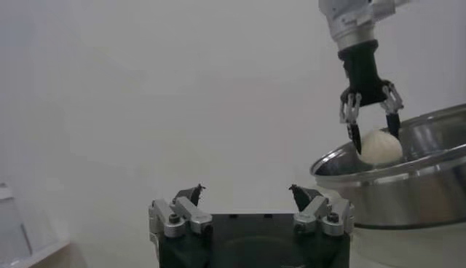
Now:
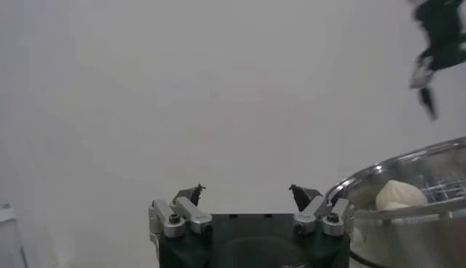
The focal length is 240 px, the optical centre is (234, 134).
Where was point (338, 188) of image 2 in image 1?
[323, 160]
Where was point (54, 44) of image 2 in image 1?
[40, 21]
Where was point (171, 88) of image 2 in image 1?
[162, 67]
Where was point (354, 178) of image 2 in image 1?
[340, 150]
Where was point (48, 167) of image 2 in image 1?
[42, 147]
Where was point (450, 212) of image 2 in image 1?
[417, 171]
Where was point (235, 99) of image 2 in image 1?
[226, 77]
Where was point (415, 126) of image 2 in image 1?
hidden
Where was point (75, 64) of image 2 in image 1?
[63, 42]
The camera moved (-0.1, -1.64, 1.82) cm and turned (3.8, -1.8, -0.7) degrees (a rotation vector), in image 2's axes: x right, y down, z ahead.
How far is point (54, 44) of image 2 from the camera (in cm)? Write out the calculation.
In image 1: (40, 21)
Lens distortion: small
Without the rotation = (40, 21) rotated by (-3.8, 1.8, 0.7) degrees = (59, 40)
Shift in x = 59 − 54 = 5 px, too small to triangulate
Depth ≈ 64.5 cm
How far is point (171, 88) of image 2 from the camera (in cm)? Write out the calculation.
In image 1: (162, 67)
Lens distortion: small
Without the rotation = (162, 67) rotated by (-3.8, 1.8, 0.7) degrees = (172, 84)
Shift in y = 84 − 88 = -4 px, too small to triangulate
Depth ≈ 65.6 cm
